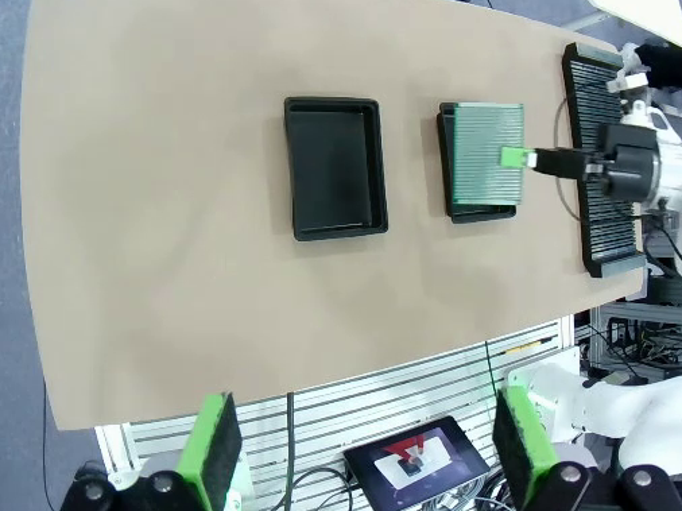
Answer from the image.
- How far into the scene is the surface at (566, 12), counting from the camera, in cm?
= 213.1
- Quick one: depth of the surface at (190, 38), in cm?
= 57.6
- Which has more distance from the camera: the surface at (643, 434) or the BCB near (487, 154)?
= surface at (643, 434)
- which one is more distant the surface at (19, 417) or the surface at (328, 166)
= surface at (19, 417)
- Give me the depth of the surface at (298, 132). [cm]
= 64.5
